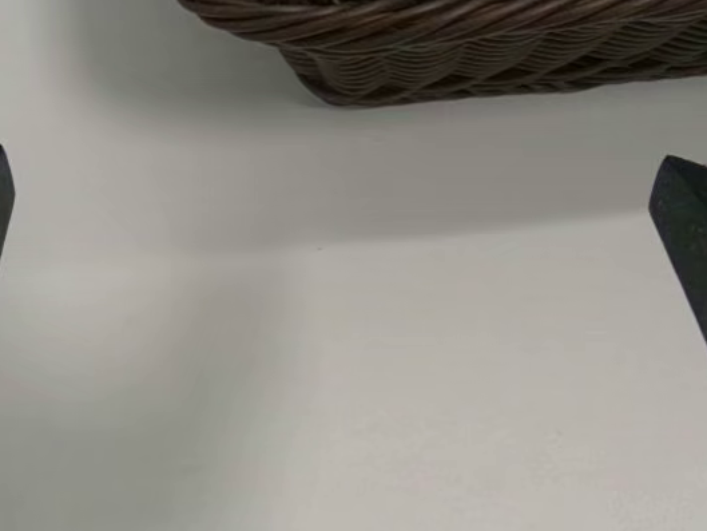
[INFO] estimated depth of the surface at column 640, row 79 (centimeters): 30
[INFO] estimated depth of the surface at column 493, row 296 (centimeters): 28
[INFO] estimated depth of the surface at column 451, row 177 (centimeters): 29
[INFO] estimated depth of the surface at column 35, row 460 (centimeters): 26
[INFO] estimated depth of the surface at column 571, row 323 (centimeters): 27
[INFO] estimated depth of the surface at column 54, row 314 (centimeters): 27
